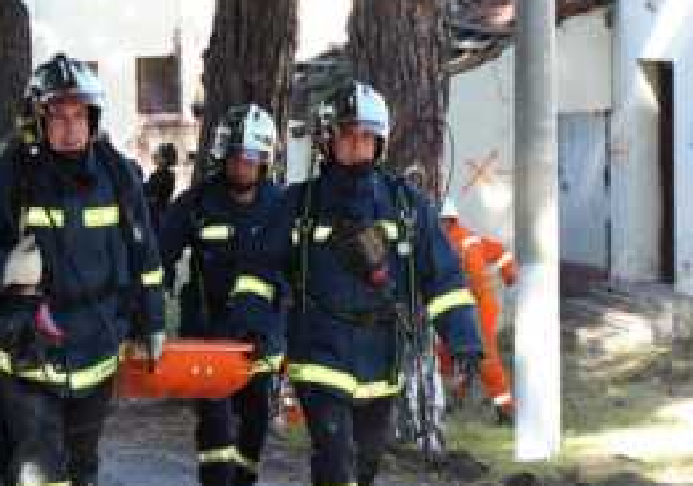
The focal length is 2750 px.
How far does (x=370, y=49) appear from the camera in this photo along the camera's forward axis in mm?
15671

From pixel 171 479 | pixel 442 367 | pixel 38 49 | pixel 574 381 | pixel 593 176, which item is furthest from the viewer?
pixel 38 49

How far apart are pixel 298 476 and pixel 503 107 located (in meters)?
10.8

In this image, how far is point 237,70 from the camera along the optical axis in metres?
17.0

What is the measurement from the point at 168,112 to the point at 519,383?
95.4 ft

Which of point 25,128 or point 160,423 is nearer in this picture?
point 25,128

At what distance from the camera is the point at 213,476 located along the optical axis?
1062 centimetres

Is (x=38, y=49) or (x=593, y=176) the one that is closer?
(x=593, y=176)

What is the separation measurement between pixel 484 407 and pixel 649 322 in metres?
5.36

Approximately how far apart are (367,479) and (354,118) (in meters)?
1.30

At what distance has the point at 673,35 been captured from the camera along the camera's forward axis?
23.3 metres

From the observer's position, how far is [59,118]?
9.19m

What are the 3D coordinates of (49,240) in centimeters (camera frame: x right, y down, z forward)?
(-100, -1, 924)

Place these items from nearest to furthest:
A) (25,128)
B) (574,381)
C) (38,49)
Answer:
(25,128), (574,381), (38,49)

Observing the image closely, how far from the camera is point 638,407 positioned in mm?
19464

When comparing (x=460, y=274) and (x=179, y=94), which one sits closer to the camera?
(x=460, y=274)

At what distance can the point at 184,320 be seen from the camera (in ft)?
36.4

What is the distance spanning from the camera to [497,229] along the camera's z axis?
2417 cm

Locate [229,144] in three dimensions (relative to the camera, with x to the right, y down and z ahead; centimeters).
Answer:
(-46, -38, 1078)

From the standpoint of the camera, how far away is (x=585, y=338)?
75.4ft

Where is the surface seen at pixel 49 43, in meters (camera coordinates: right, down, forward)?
(-4.60, -3.08, 42.59)

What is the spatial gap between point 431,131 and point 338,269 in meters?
6.05

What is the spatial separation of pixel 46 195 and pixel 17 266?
280mm
